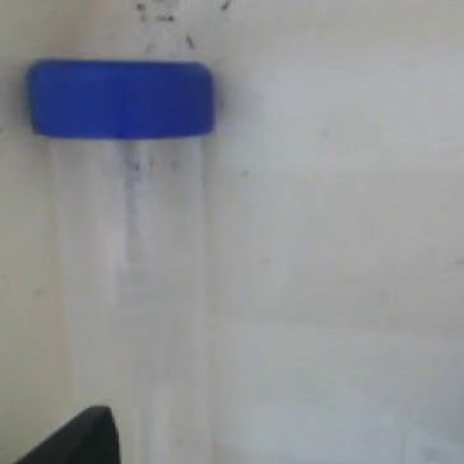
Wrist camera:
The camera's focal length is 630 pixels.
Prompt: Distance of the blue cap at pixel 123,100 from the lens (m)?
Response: 0.11

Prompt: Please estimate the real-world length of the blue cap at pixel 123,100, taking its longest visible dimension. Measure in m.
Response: 0.03

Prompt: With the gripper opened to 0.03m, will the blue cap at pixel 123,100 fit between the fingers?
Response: yes

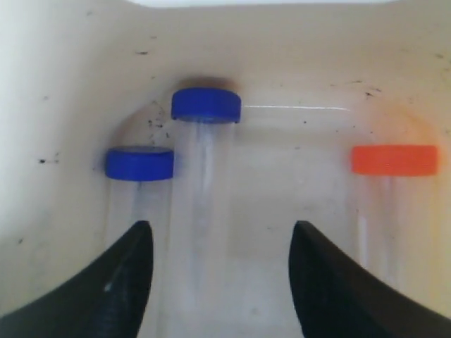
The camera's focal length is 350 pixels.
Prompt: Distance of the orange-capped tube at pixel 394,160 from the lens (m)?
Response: 0.16

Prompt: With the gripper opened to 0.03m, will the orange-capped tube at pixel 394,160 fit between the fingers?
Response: yes

